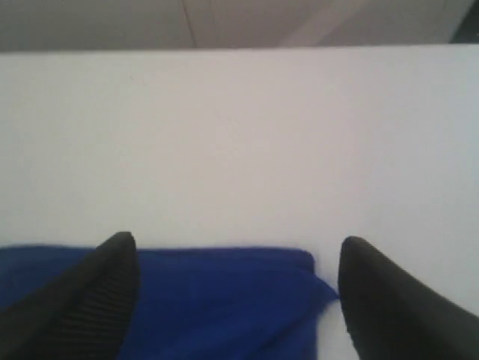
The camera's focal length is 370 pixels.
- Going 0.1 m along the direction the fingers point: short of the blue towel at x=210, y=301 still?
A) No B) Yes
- B
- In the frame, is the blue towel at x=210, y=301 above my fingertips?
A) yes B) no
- B
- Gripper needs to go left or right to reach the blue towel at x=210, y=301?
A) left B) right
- A
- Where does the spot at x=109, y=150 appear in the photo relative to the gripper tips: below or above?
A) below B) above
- B
